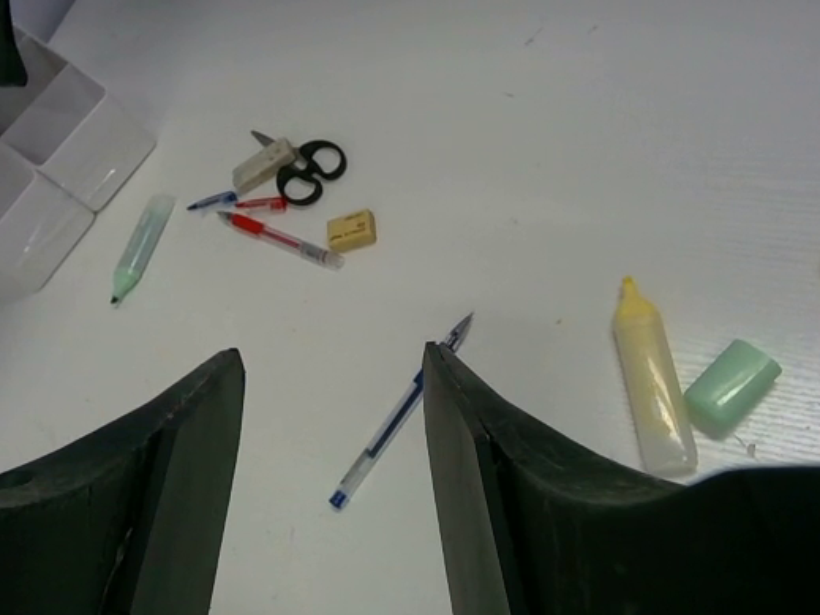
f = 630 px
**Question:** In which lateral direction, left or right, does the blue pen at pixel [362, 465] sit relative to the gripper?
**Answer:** Right

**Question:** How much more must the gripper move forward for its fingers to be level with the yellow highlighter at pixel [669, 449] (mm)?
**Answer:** 45 millimeters

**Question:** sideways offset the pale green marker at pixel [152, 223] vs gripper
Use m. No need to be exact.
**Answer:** 0.16 meters to the left

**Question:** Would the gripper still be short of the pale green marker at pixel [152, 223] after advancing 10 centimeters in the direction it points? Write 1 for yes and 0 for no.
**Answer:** 1

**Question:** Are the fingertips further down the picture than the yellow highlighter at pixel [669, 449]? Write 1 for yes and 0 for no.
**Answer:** 0

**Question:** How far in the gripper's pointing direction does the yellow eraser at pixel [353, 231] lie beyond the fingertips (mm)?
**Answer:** 222 millimeters

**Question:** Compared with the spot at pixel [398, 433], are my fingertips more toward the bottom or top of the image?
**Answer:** Top

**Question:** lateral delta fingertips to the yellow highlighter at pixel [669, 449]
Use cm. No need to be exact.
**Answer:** 16 centimeters to the right

